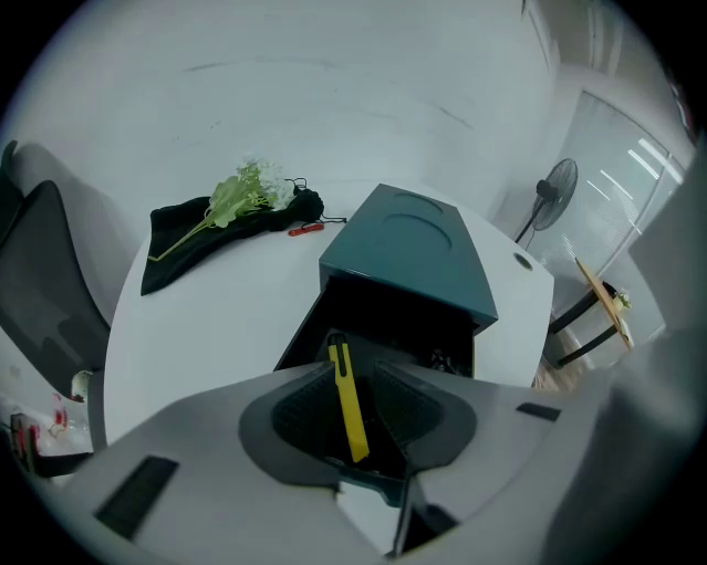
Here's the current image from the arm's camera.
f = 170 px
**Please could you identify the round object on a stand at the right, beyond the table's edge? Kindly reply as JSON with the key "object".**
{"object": "electric fan"}

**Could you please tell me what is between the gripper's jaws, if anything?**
A yellow and black cutter-like tool

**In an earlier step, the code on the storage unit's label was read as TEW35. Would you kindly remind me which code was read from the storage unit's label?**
TEW35

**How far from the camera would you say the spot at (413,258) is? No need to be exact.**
15 centimeters, roughly.

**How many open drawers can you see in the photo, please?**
There is one open drawer.

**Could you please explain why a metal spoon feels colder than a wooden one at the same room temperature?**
Metal conducts heat away from your hand faster than wood does.

